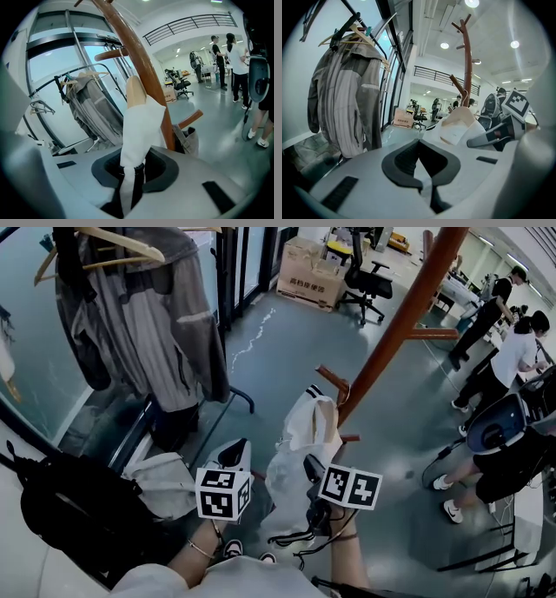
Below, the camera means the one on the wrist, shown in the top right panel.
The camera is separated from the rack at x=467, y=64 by 0.20 metres.
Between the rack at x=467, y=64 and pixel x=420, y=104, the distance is 4.54 metres.
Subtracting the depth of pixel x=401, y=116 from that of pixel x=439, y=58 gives 1.46 metres.
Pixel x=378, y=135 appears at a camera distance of 0.38 metres.
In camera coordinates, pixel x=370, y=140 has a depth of 0.34 metres.
